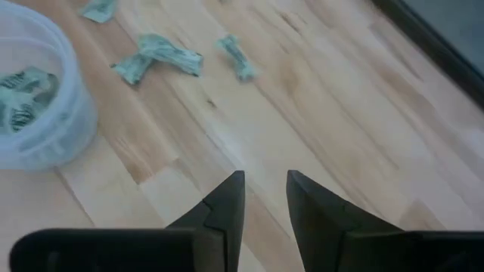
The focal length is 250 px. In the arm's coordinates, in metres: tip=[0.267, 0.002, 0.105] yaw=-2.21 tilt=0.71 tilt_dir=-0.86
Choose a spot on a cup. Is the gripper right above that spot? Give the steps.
Cup: at (34, 106)
Spot straight below the gripper: (229, 201)
Error right in the image ≈ -0.159 m
Error up in the image ≈ 0.066 m
Image right, in the arm's axes = (cos(yaw), sin(yaw)) = (cos(-2.21), sin(-2.21)) = (-0.597, -0.803)
Image up, in the arm's axes = (-sin(yaw), cos(yaw)) = (0.803, -0.597)
Move = error right × image right + error up × image up = -0.159 × (-0.597, -0.803) + 0.066 × (0.803, -0.597) = (0.148, 0.088) m
Target = tip + move = (0.267, 0.002) + (0.148, 0.088) = (0.415, 0.090) m
Distance to move = √(0.148² + 0.088²) = 0.172 m
Lined up (within 0.02 m)? 0.172 ≥ 0.02, so no
